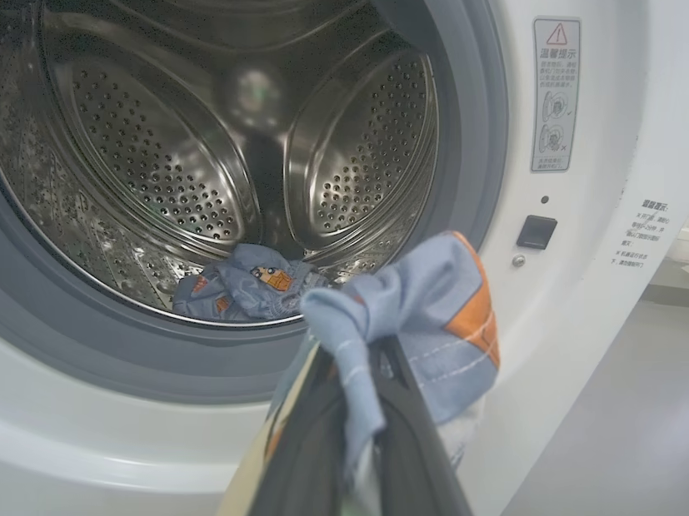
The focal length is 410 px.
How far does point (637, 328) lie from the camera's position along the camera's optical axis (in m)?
1.127

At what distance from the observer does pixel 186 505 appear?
33.3cm

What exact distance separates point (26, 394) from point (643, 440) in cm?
97.9

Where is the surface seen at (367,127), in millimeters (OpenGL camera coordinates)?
(33, 182, -583)

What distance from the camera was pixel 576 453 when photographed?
691 mm

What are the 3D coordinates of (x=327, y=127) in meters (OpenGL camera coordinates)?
(-0.023, 0.177, -0.571)

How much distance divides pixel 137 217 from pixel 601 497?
33.26 inches

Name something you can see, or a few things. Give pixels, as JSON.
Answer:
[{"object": "clothes", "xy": [437, 320]}]

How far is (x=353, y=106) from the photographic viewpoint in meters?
0.565

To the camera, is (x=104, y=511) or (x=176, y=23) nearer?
(x=104, y=511)

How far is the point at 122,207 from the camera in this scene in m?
0.585

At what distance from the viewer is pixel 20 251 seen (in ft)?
0.924

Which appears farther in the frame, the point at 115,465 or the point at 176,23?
the point at 176,23

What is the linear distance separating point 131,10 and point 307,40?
0.635 ft

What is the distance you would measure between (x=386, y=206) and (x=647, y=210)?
41.1 centimetres

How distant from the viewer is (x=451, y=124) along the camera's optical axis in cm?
23.7

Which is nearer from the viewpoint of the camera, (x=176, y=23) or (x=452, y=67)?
(x=452, y=67)

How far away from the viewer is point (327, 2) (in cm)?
47.3
